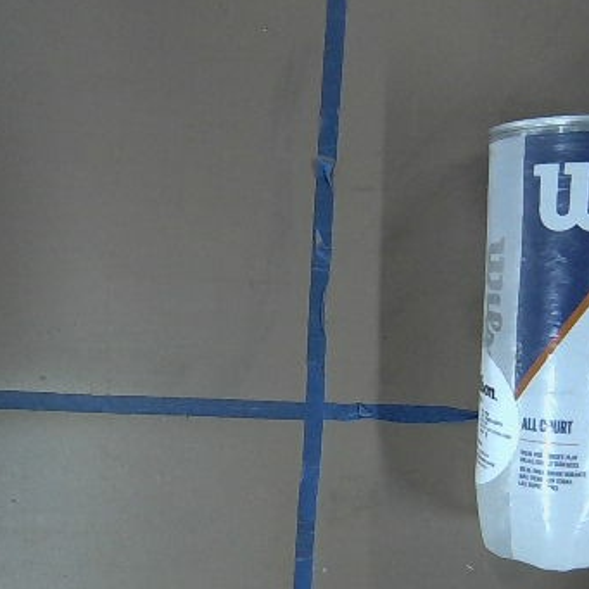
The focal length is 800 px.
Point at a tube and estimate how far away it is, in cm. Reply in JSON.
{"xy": [563, 342], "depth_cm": 36.9}
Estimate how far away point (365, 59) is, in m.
0.414
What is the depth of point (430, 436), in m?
0.444
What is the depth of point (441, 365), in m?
0.438
